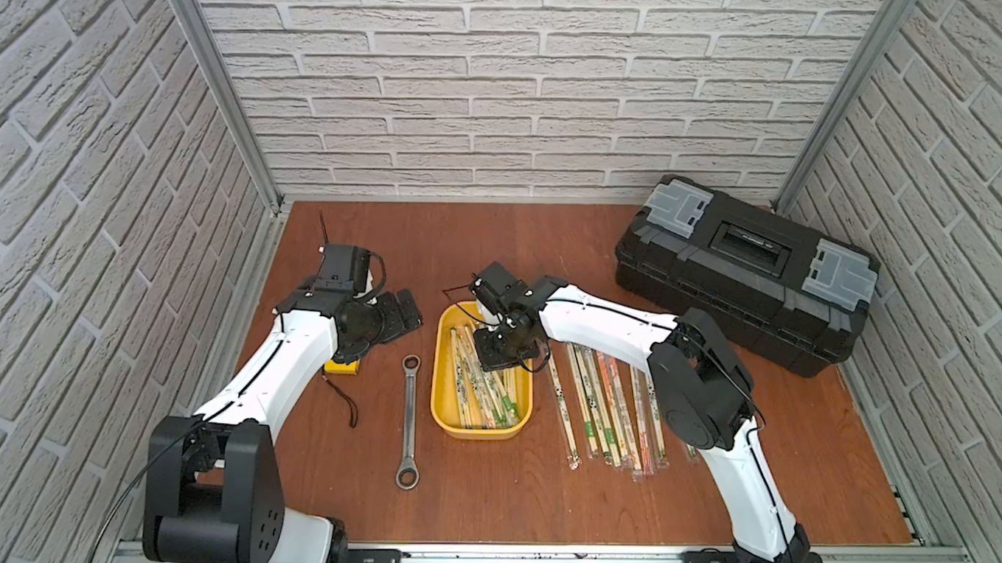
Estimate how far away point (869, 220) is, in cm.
98.2
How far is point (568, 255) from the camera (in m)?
1.141
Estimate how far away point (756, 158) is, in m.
1.184
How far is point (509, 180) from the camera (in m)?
1.233
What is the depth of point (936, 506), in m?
0.837
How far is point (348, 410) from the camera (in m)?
0.919
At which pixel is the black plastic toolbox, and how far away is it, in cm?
(801, 298), 86.0 cm
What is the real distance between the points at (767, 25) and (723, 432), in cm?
74.9
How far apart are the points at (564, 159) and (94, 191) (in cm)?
84.2
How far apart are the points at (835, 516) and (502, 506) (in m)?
0.512
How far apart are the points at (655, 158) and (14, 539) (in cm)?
119.5
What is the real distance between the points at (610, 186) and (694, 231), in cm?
33.5
